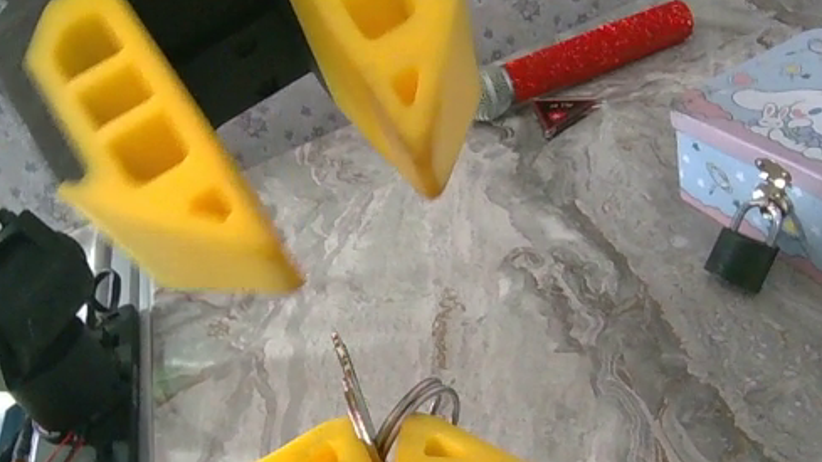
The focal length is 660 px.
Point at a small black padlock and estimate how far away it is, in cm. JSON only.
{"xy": [738, 257], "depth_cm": 37.2}
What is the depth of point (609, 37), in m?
0.610
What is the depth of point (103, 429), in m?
0.436
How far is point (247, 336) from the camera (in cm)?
48.2
